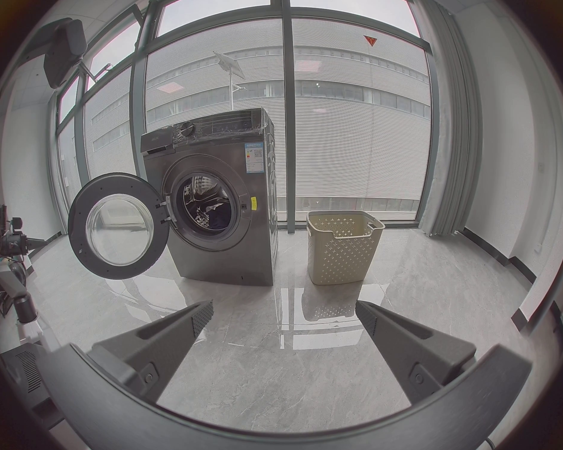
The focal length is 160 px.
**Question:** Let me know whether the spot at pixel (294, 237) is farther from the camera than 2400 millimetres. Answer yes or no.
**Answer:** no

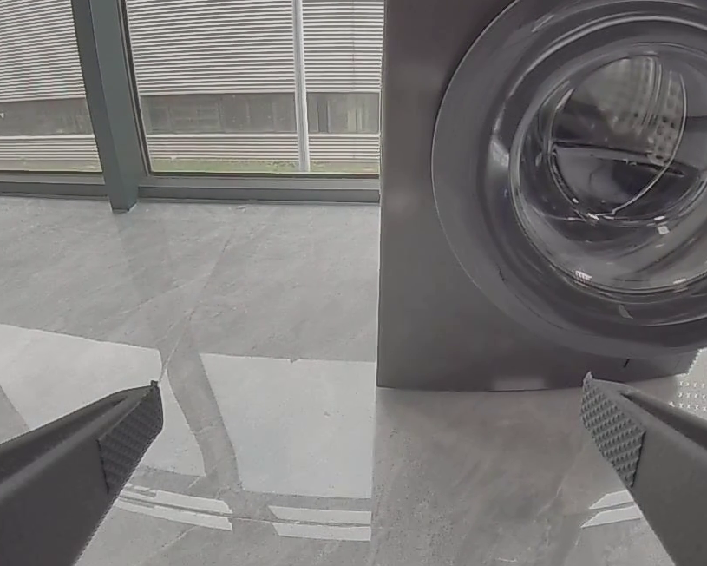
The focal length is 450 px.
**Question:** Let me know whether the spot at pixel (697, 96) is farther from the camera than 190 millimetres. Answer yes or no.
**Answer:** yes

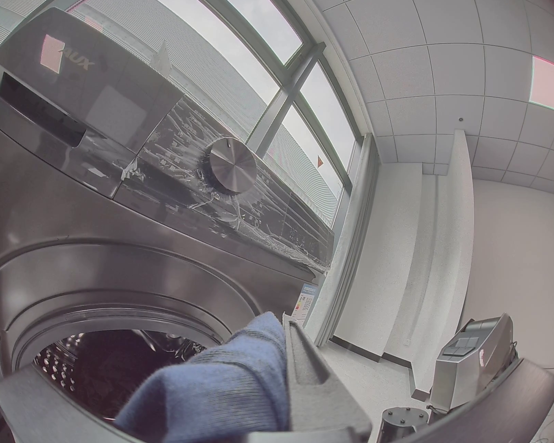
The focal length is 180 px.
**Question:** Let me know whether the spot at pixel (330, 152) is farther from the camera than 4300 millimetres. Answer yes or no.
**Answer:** no

